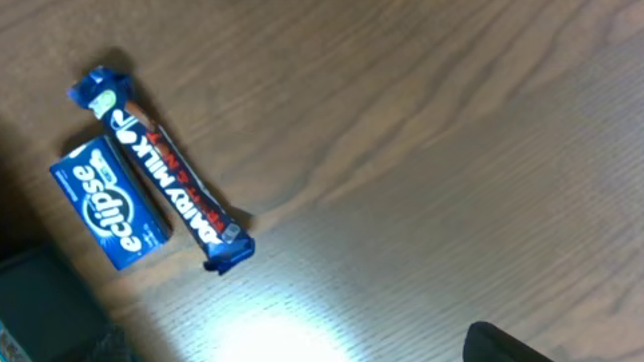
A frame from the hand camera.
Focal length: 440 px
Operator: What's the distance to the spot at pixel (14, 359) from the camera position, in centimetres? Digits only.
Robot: 23.6
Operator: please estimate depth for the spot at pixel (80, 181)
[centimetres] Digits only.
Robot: 25.3
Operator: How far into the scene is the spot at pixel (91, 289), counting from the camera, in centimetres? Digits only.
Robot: 28.3
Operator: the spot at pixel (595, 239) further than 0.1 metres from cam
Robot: Yep.
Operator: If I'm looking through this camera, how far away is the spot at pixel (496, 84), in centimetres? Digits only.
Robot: 30.1
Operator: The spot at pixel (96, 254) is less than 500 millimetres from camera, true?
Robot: Yep.
